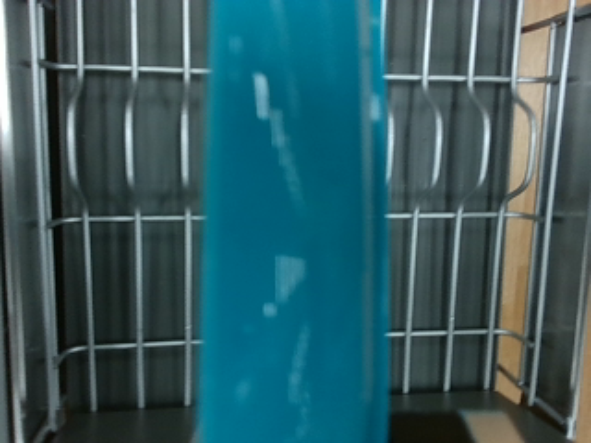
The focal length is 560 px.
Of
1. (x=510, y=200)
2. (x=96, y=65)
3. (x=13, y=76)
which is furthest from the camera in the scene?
(x=510, y=200)

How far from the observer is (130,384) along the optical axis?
1.264ft

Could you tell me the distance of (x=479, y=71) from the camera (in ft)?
1.294

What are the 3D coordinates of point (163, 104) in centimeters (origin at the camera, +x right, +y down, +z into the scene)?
(-9.2, -7.6, 36.8)

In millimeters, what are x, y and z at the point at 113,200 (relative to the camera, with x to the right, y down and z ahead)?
(-125, -13, 370)

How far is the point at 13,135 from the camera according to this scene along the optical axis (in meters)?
0.277

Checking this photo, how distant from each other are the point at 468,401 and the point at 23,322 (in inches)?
11.51

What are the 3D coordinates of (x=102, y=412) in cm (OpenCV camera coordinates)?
(-13.4, 12.7, 37.6)

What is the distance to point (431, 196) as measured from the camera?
399 millimetres

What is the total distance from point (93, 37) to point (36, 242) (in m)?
0.134

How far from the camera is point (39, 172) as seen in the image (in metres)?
0.314

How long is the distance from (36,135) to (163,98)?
0.281 feet

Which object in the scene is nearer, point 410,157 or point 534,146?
point 534,146

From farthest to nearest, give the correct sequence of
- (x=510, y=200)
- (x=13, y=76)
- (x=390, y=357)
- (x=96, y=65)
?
(x=390, y=357)
(x=510, y=200)
(x=96, y=65)
(x=13, y=76)

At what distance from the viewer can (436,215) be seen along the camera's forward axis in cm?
39.4

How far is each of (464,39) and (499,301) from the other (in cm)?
18.5

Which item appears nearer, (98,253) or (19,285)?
(19,285)

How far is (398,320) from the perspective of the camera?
0.409 metres

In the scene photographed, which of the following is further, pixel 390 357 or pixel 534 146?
pixel 390 357

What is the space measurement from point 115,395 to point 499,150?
0.316m

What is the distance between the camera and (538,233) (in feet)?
1.244

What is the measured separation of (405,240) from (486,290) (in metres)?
0.073

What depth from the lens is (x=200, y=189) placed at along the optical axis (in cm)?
37.8
